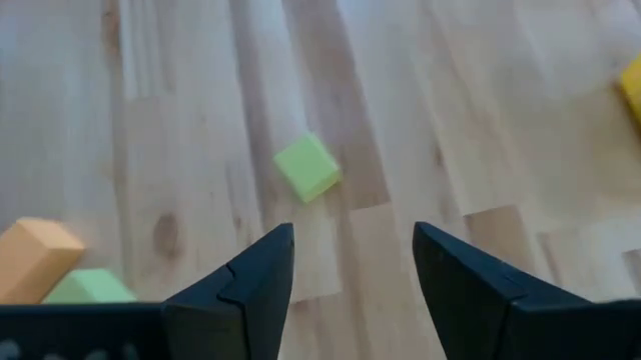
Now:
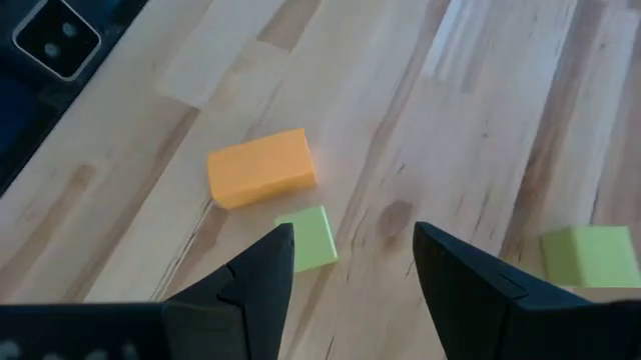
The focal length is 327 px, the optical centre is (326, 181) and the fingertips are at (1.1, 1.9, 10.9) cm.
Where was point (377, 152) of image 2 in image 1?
[123, 193]
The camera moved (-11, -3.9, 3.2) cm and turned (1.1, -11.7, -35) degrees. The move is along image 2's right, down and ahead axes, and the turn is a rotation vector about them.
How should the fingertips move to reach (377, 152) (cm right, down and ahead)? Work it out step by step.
In image 1: (123, 193)
Lens distortion: small
With the camera's turn undone = (123, 193) rotated by (-1.1, 11.7, 35) degrees = (227, 109)
Shift in x = 227 - 377 = -150 px
Pixels from centre = 227 - 326 = -99 px
Depth = (focal length * move right - pixels from centre * move ahead) / shift = (327 * (-11) - (-99) * 3.2) / (-150) = (-3597 - (-316.8)) / (-150) = -3280.2 / (-150) = 21.9 cm
Right of the camera = (x - centre x) * depth / focal length = (377 - 326) * 21.9 / 327 = 3.4 cm
Down from the camera = (y - centre y) * depth / focal length = (152 - 181) * 21.9 / 327 = -1.9 cm
Offset = (right, down, depth) - fingertips = (3.4, -1.9, 21.9) - (1.1, 1.9, 10.9) = (2.3, -3.8, 11.0) cm
Between the fingers? no
